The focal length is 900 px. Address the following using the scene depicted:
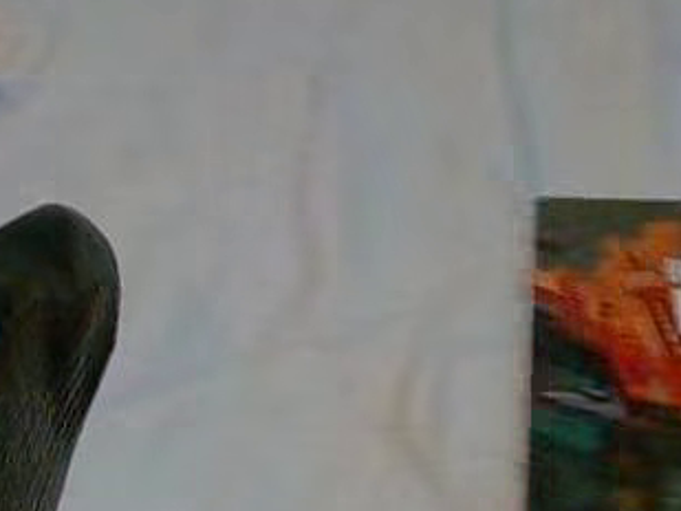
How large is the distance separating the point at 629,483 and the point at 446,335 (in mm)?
89

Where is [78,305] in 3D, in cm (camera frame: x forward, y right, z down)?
(8.8, -2.6, 0.5)

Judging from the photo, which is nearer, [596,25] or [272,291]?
[272,291]

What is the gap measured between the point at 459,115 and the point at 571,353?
187 millimetres

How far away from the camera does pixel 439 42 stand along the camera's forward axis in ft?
1.787

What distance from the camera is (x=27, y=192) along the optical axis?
418mm

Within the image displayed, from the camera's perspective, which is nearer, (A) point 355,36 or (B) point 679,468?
(B) point 679,468

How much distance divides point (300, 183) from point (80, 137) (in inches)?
4.84

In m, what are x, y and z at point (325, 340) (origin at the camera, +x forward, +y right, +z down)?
(0.347, -0.006, 0.032)

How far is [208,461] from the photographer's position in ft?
0.996

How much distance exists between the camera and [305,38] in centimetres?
54.8

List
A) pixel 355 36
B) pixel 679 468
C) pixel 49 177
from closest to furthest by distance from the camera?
pixel 679 468, pixel 49 177, pixel 355 36

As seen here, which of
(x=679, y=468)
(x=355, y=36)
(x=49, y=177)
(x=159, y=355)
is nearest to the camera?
(x=679, y=468)

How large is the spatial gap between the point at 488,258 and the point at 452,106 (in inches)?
5.15

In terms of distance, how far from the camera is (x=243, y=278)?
1.223 feet

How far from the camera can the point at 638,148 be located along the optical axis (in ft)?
1.494

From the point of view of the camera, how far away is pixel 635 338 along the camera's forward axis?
334 mm

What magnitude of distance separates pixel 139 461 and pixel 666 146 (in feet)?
1.015

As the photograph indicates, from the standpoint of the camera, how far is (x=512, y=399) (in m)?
0.326

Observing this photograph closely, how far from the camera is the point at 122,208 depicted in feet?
1.340

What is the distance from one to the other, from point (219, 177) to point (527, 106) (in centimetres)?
17.8

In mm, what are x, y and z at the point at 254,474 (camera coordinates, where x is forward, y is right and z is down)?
(300, -28, 72)

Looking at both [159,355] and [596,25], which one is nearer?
[159,355]
